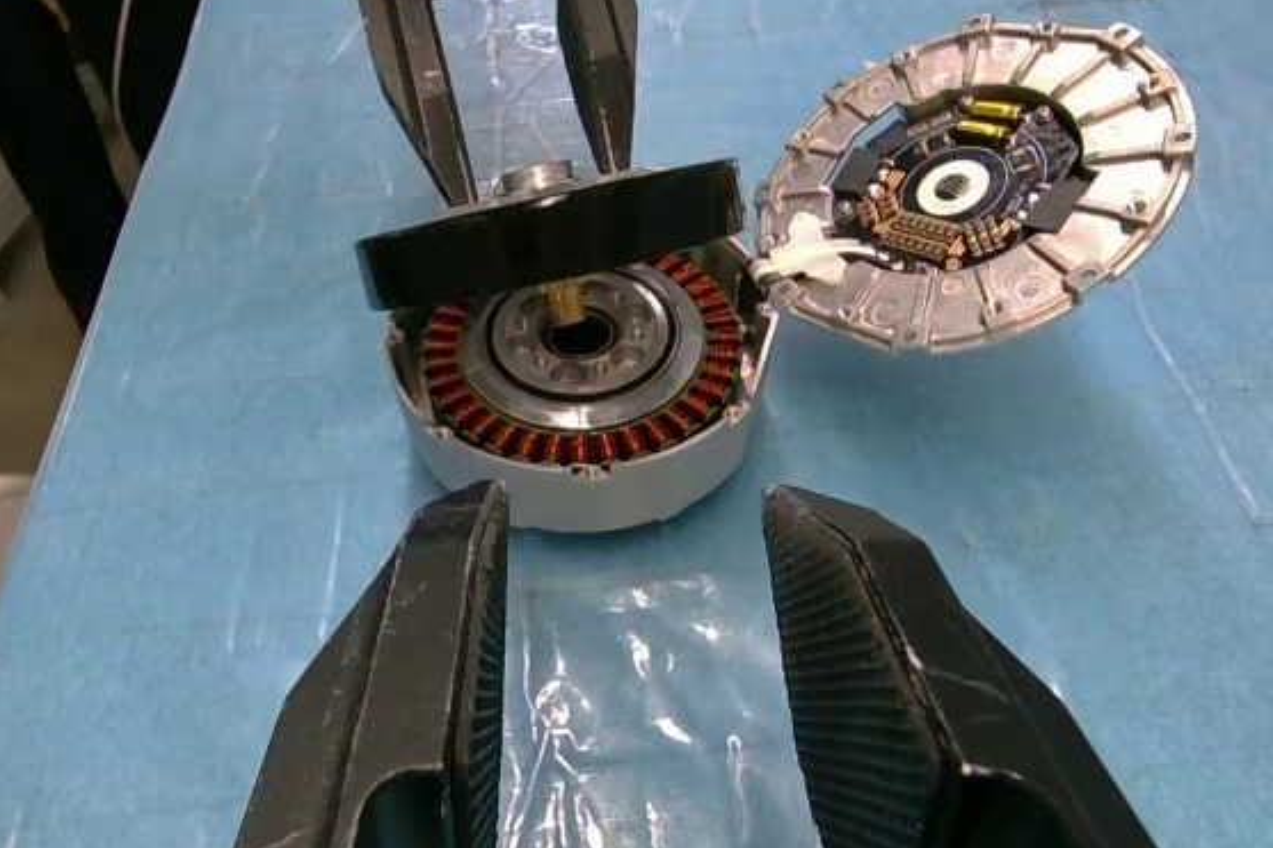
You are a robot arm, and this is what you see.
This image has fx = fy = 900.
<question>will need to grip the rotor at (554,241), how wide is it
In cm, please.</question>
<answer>Just about 1.5 cm.</answer>
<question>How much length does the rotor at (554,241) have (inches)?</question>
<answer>It's 2.7 in long.</answer>
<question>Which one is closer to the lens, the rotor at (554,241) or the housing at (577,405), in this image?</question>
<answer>Should be the rotor.</answer>
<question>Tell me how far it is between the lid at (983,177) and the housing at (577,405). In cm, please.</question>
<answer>Around 10.4 cm, point to point.</answer>
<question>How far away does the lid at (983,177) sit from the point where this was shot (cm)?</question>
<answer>About 19.8 cm from the camera.</answer>
